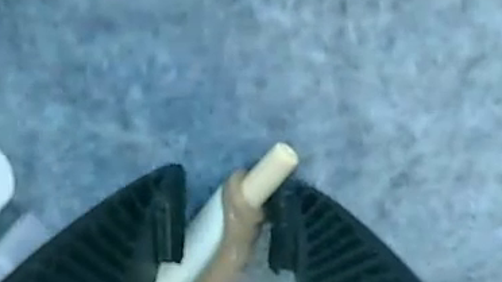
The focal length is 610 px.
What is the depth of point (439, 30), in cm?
10.7
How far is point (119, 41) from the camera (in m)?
0.111
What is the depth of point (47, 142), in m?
0.119
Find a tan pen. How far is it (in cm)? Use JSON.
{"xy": [247, 184], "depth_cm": 11.4}
